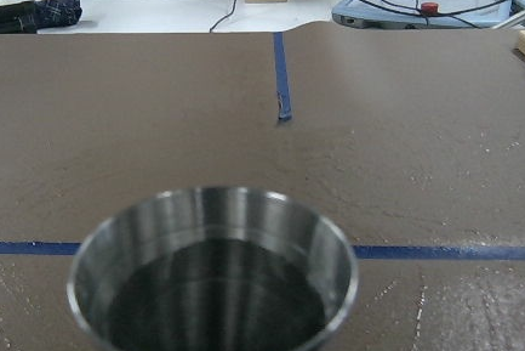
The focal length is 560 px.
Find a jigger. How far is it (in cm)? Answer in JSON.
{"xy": [210, 293], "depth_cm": 11.5}
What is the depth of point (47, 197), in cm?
33.4
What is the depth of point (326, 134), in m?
0.402
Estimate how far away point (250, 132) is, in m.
0.407
